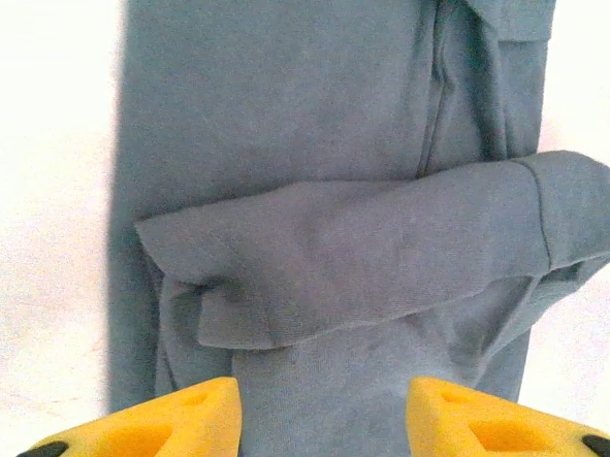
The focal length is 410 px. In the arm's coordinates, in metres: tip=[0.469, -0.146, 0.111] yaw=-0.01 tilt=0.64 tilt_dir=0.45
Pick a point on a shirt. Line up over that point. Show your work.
Shirt: pixel (327, 237)
Spot straight below the gripper: (250, 339)
Error right in the image: about 0.034 m
Error up in the image: about 0.028 m
Image right, in the arm's axes = (cos(yaw), sin(yaw)) = (cos(-0.01), sin(-0.01)) = (1.000, -0.010)
Image up, in the arm's axes = (-sin(yaw), cos(yaw)) = (0.010, 1.000)
Move = error right * image right + error up * image up = 0.034 * (1.000, -0.010) + 0.028 * (0.010, 1.000) = (0.034, 0.028) m
Goal = tip + move = (0.469, -0.146) + (0.034, 0.028) = (0.503, -0.118) m
Length of the move = sqrt(0.034^2 + 0.028^2) = 0.044 m
Lined up already (within 0.02 m)? 0.044 >= 0.02, so no
